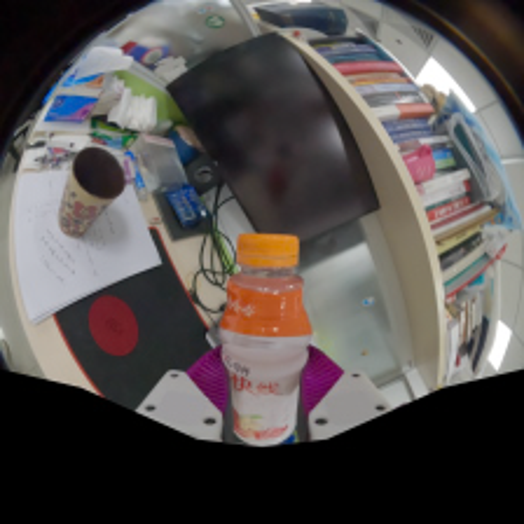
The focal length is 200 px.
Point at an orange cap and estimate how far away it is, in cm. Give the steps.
Pixel: (270, 249)
Edges: (237, 251), (298, 251)
Span in pixels = 298 - 237 = 61 px
True span ~ 3.3 cm
Depth = focal length * true span / span in pixels = 200 * 3.3 / 61 = 10.8 cm
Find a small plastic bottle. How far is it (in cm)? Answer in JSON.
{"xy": [267, 340], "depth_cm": 9.5}
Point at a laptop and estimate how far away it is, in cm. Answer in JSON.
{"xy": [277, 136], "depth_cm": 38.9}
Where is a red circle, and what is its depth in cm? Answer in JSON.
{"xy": [132, 326], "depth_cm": 24.6}
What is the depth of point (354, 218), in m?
0.465
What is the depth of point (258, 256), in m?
0.104
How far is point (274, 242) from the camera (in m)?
0.104
